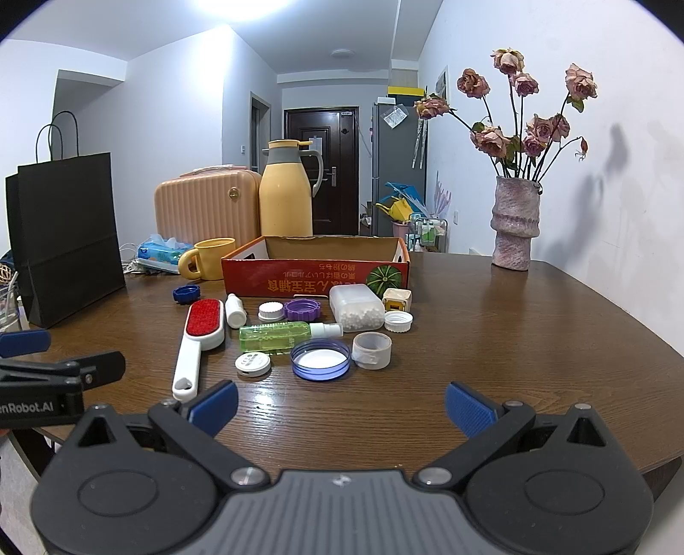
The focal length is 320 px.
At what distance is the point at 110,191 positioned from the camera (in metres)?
0.542

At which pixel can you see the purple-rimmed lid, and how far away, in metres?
(321, 358), 0.364 metres

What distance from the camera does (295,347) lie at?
0.373 m

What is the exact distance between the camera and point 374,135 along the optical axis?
9.568 feet

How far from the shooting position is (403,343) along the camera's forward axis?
409mm

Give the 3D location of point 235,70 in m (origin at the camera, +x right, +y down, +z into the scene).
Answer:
(-1.141, -2.524, 2.532)

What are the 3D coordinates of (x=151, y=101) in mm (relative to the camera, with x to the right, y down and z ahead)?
(-2035, -2189, 2371)

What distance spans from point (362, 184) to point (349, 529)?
4.932 meters

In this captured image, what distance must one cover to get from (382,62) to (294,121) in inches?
64.92

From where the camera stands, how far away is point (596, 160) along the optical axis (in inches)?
21.68

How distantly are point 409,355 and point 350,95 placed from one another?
16.125 feet

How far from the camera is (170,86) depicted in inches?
90.84

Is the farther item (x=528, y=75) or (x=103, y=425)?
(x=528, y=75)

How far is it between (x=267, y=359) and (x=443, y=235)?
6.950ft

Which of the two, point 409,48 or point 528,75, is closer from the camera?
point 528,75

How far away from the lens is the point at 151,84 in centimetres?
228.7

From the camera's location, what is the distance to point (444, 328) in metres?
0.444
